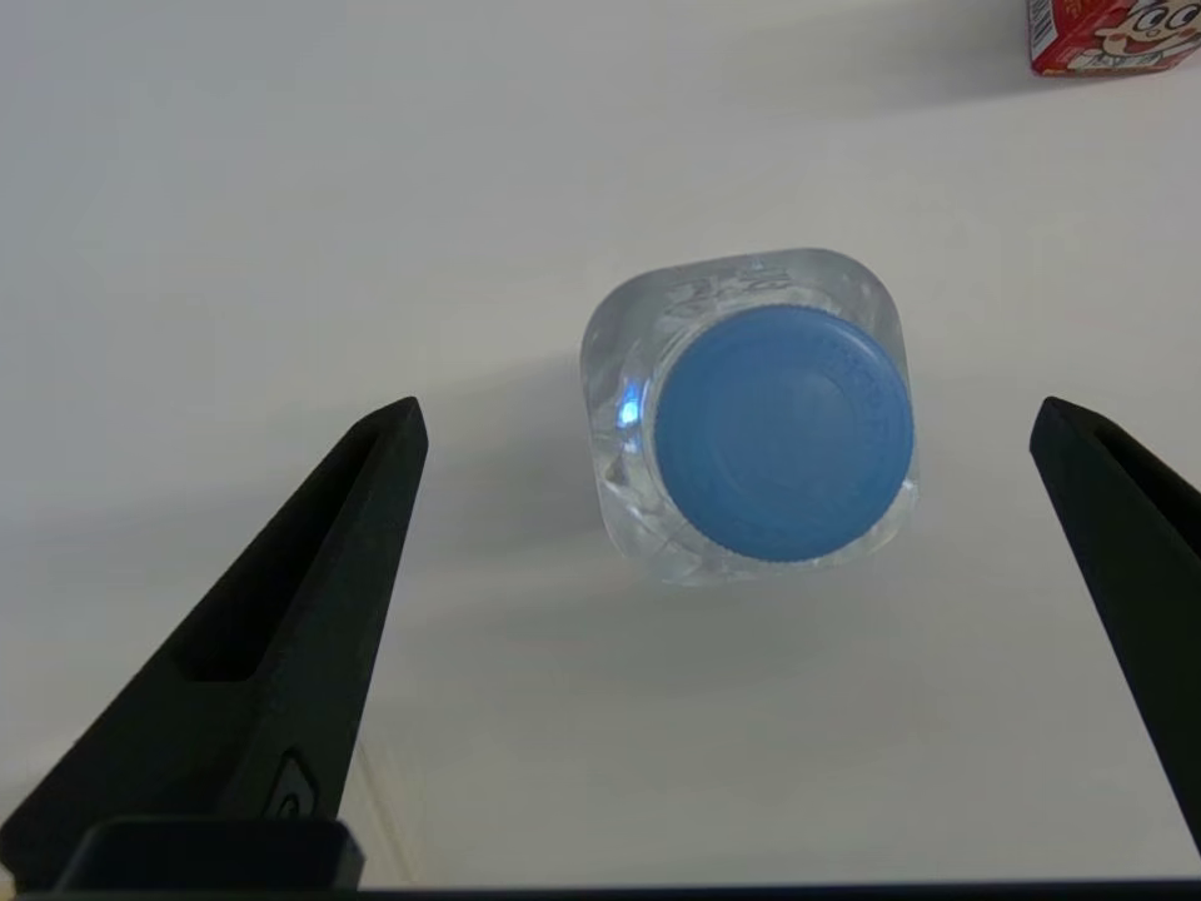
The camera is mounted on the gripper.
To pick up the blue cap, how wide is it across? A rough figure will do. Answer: 3 centimetres
